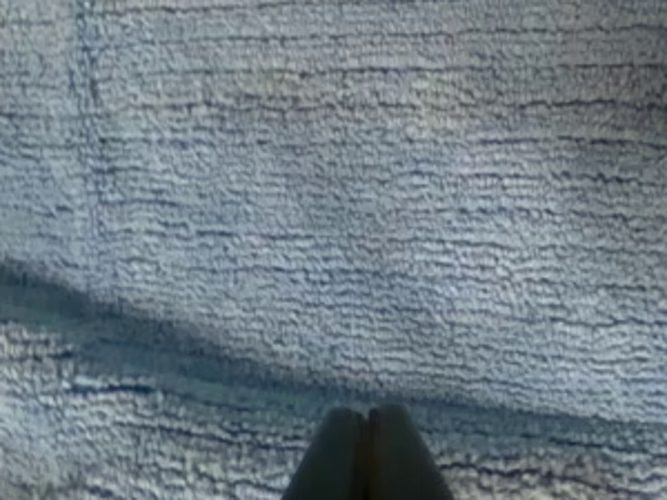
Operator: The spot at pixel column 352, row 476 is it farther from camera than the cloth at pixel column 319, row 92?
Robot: No
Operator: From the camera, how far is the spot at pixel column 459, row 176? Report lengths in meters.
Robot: 0.155 m
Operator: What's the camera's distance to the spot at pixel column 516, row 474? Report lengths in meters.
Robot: 0.164 m
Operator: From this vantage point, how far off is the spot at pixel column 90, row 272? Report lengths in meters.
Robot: 0.185 m
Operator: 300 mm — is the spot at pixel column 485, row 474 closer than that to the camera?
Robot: Yes
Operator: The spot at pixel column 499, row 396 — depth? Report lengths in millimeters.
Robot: 164 mm
